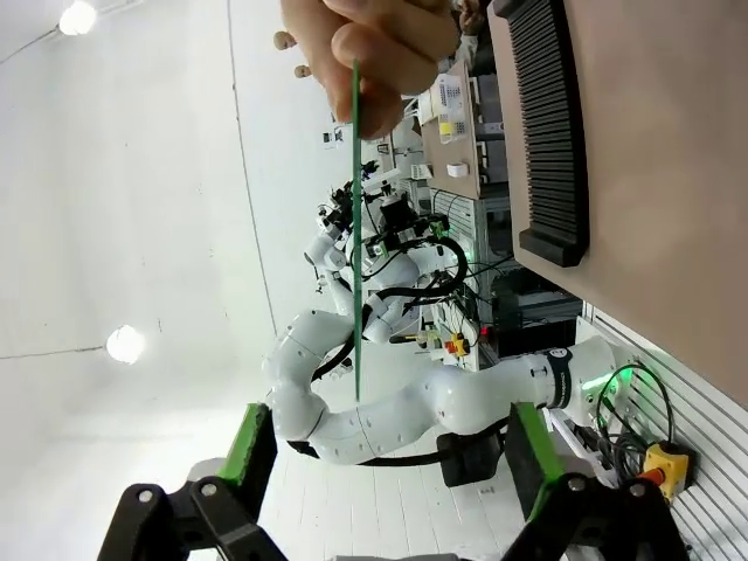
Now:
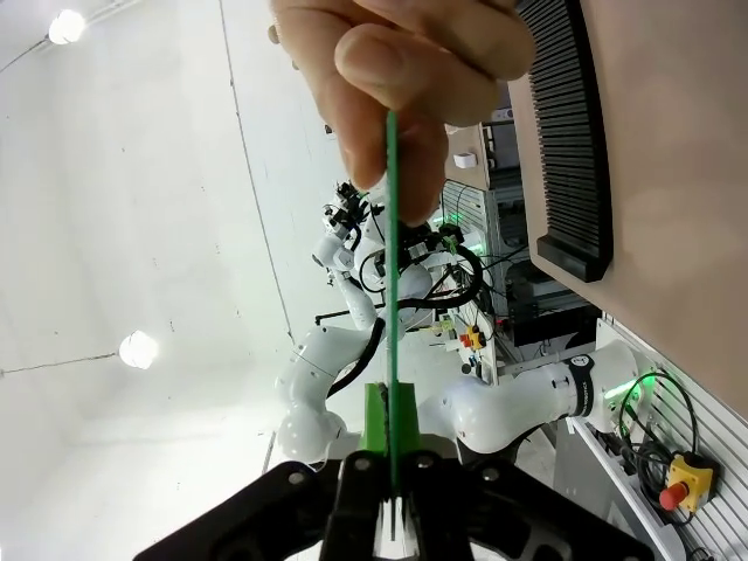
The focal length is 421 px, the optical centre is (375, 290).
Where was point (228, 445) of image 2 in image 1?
[209, 446]
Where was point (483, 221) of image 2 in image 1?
[472, 230]
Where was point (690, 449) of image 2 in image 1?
[666, 438]
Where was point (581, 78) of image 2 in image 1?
[563, 79]
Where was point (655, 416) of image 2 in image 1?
[632, 409]
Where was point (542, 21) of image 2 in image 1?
[529, 30]
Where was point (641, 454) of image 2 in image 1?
[618, 444]
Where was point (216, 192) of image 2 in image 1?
[212, 195]
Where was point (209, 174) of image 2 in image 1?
[206, 177]
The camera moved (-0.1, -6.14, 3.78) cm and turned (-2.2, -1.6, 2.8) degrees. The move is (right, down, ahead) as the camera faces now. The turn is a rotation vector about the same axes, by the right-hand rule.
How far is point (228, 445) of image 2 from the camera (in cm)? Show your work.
In image 1: (209, 446)
Lens distortion: too large to triangulate
Depth ≈ 370.8 cm
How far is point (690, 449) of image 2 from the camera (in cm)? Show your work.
In image 1: (666, 438)
Lens distortion: too large to triangulate
Depth ≈ 56.4 cm
